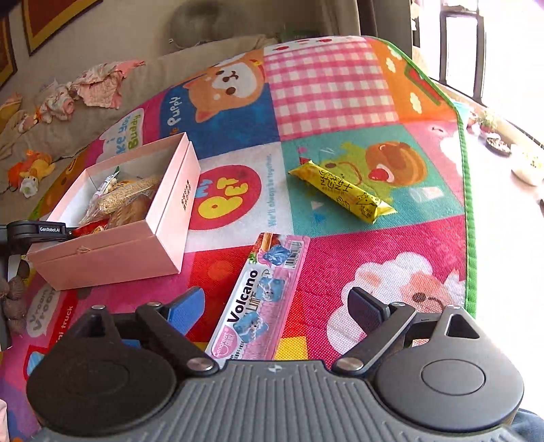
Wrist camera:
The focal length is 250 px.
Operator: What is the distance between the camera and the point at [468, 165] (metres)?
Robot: 0.267 m
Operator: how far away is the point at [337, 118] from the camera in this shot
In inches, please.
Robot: 14.1 in
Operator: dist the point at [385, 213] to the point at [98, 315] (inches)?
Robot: 9.6 in
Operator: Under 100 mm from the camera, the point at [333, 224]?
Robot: no
